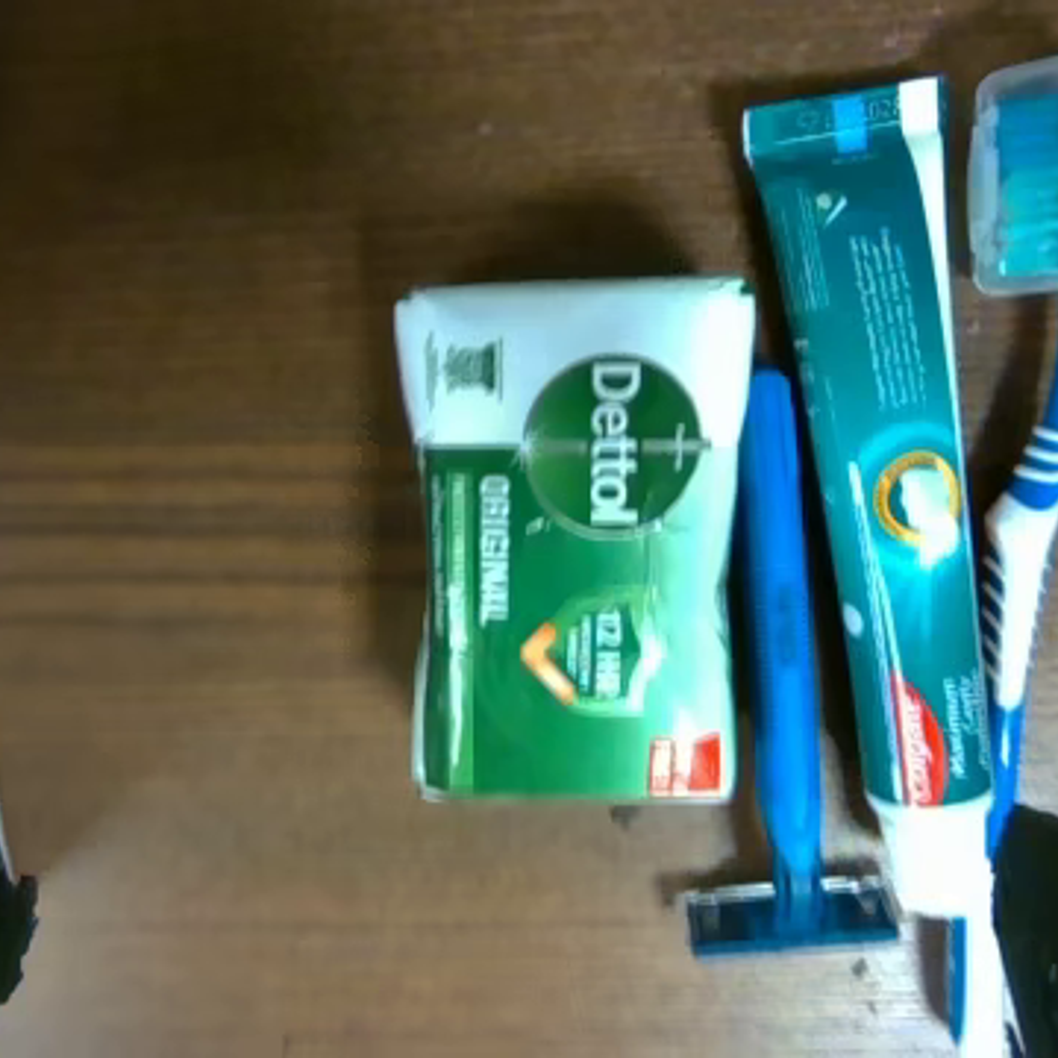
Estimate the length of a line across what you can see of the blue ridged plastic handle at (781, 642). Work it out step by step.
Real span ≈ 10.5 cm
Edges: (766, 371), (797, 929)
Span in the image = √((797 − 766)² + (929 − 371)²) = 559 px
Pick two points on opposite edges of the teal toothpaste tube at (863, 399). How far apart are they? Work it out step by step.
Real span ≈ 14.4 cm
Edges: (841, 94), (900, 900)
Span in the image = √((900 − 841)² + (900 − 94)²) = 808 px
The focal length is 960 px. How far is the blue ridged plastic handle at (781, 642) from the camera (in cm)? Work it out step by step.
Depth = focal length × real span / span in the image = 960 × 10.5 / 559 = 18.0 cm
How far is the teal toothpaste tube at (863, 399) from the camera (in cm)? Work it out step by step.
Depth = focal length × real span / span in the image = 960 × 14.4 / 808 = 17.1 cm
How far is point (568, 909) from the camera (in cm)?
19.7
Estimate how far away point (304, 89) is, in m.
0.169
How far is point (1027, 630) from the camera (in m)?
0.168
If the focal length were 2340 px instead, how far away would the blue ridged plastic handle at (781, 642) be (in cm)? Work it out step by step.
Depth = focal length × real span / span in the image = 2340 × 10.5 / 559 = 44.0 cm
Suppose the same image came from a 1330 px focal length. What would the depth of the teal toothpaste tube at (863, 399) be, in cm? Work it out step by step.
Depth = focal length × real span / span in the image = 1330 × 14.4 / 808 = 23.7 cm
